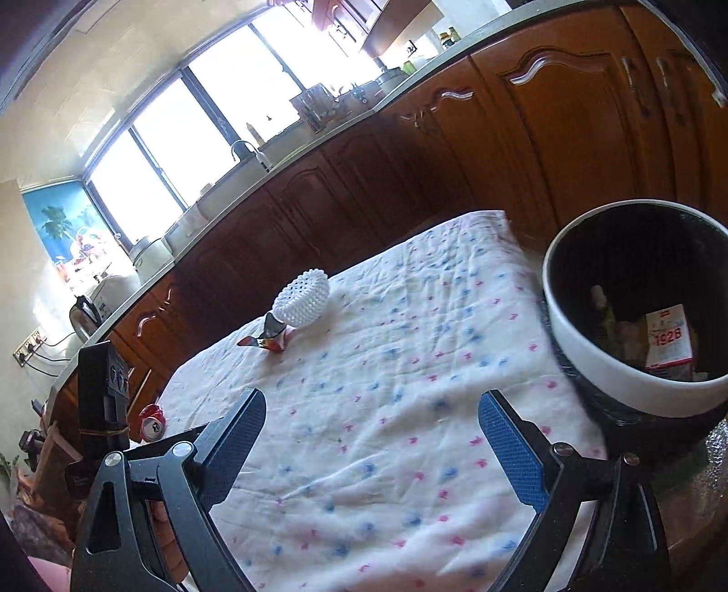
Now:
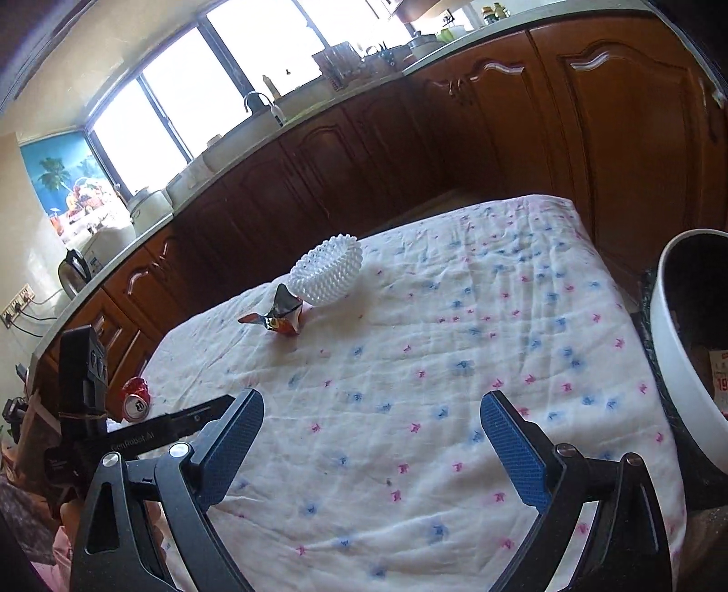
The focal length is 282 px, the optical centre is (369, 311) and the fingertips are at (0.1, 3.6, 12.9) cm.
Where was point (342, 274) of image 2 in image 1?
[313, 300]
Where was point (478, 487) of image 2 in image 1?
[397, 434]
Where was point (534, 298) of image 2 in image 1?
[451, 296]
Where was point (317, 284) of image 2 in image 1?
[294, 309]
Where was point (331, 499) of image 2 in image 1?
[301, 459]
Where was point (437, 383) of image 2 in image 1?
[374, 366]
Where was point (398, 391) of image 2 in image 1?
[348, 377]
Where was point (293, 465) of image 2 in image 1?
[276, 441]
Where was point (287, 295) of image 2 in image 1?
[274, 321]
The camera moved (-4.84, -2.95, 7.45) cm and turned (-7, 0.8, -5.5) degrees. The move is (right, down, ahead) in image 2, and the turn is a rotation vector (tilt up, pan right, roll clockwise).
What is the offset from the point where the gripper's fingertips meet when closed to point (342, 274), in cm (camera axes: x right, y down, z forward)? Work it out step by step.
Same point in image 1: (313, 300)
Lens distortion: small
With the camera's turn undone = (313, 300) rotated by (7, -0.8, 5.5) degrees = (311, 259)
Parallax in x = 311 − 342 = -31 px
Pixels from centre = 311 − 369 = -58 px
Depth = (focal length × move right − pixels from centre × move ahead) ÷ parallax = (282 × (-4.84) − (-58) × 7.45) ÷ (-31) = (-1364.88 − (-432.1)) ÷ (-31) = -932.78 ÷ (-31) = 30.1 cm
Right of the camera = (x − centre x) × depth ÷ focal length = (342 − 369) × 30.1 ÷ 282 = -2.9 cm
Down from the camera = (y − centre y) × depth ÷ focal length = (274 − 311) × 30.1 ÷ 282 = -3.9 cm
Offset = (right, down, depth) − fingertips = (-2.9, -3.9, 30.1) − (0.1, 3.6, 12.9) = (-3.0, -7.5, 17.2) cm
Is that point where the fingertips would close? no
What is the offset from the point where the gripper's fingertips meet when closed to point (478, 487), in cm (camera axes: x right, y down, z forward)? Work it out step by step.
Same point in image 1: (397, 434)
Lens distortion: too large to triangulate
Depth ≈ 12.2 cm
Right of the camera ≈ 5.9 cm
Down from the camera ≈ 9.5 cm
Offset = (right, down, depth) − fingertips = (5.9, 9.5, 12.2) − (0.1, 3.6, 12.9) = (5.8, 5.9, -0.7) cm
Is that point where the fingertips would close? no
